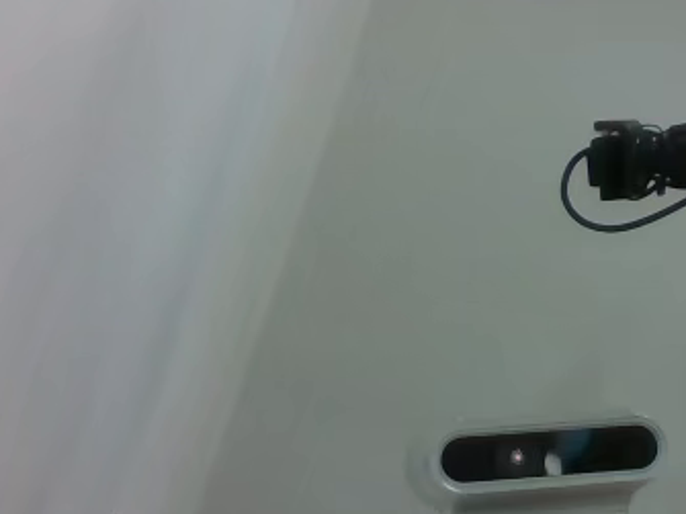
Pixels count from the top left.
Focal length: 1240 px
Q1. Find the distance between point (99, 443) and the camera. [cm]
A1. It's 121.3 centimetres away.

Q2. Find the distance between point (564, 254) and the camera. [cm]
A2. It's 164.7 centimetres away.

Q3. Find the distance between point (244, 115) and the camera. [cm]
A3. It's 133.2 centimetres away.

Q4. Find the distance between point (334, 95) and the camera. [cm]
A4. It's 167.9 centimetres away.

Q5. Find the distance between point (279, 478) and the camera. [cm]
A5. It's 165.6 centimetres away.

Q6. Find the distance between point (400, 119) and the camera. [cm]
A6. It's 169.0 centimetres away.

